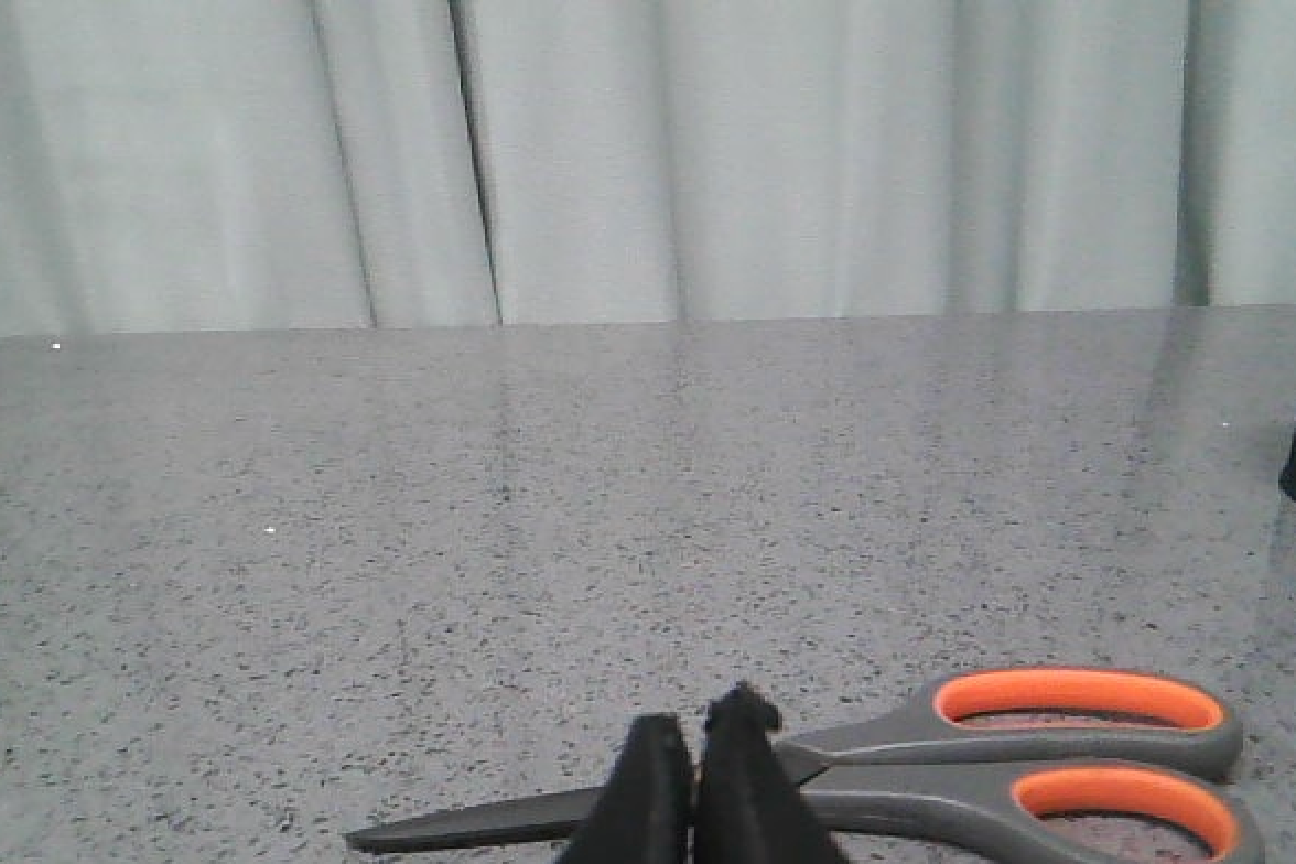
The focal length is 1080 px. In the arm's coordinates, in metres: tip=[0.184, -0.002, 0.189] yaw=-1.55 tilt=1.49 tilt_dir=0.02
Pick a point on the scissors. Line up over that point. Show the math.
Scissors: at (1028, 779)
Spot straight below the gripper: below the picture
Error right in the picture ≈ 0.073 m
Error up in the picture ≈ 0.095 m
Picture right, in the arm's axes = (cos(yaw), sin(yaw)) = (cos(-1.55), sin(-1.55)) = (0.021, -1.000)
Picture up, in the arm's axes = (-sin(yaw), cos(yaw)) = (1.000, 0.021)
Move = error right × picture right + error up × picture up = 0.073 × (0.021, -1.000) + 0.095 × (1.000, 0.021) = (0.097, -0.071) m
Target = tip + move = (0.184, -0.002) + (0.097, -0.071) = (0.281, -0.073) m
Distance to move = √(0.097² + (-0.071)²) = 0.120 m
Lined up already (within 0.02 m)? 0.120 ≥ 0.02, so no
